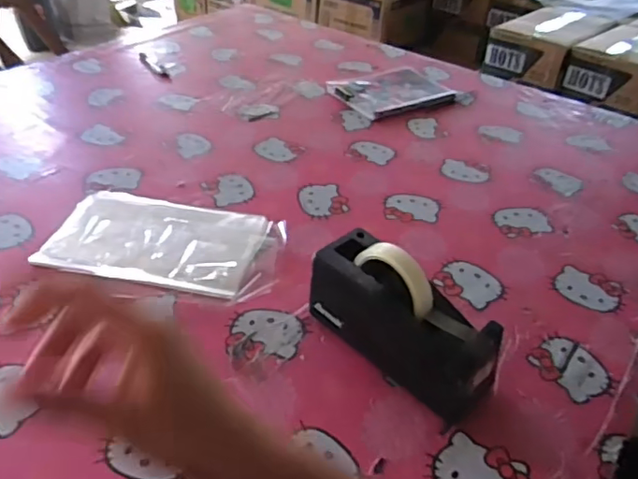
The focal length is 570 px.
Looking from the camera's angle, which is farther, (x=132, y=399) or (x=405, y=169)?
(x=405, y=169)

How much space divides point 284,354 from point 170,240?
23.2 cm

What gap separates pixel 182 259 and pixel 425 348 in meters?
0.323

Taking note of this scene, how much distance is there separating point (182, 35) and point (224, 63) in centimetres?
20.6

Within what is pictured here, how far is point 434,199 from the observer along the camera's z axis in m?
0.841

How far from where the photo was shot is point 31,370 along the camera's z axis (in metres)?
0.281

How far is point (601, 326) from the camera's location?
66.2 centimetres

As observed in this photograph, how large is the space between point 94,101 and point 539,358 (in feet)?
2.835

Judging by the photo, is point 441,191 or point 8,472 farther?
point 441,191

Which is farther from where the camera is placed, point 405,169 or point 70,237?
point 405,169

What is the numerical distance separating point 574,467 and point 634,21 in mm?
2037

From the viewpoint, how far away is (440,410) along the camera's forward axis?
1.795 ft

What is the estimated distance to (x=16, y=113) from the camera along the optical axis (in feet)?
3.257

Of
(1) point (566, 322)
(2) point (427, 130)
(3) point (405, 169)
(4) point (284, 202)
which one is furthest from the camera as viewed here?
(2) point (427, 130)

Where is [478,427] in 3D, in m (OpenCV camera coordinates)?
(0.154, 0.181, 0.548)

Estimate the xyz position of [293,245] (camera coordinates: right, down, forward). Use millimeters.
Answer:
(-34, 8, 743)

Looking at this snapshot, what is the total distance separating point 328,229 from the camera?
0.780m

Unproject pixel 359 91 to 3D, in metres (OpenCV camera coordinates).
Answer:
(0.081, -0.293, 1.122)

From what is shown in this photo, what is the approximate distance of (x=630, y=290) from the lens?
0.714 meters

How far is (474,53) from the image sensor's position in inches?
90.66

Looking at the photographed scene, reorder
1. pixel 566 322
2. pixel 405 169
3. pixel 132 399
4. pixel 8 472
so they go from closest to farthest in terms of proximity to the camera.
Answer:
pixel 132 399, pixel 8 472, pixel 566 322, pixel 405 169

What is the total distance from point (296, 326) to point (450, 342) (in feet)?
0.608

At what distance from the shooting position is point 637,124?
3.676ft
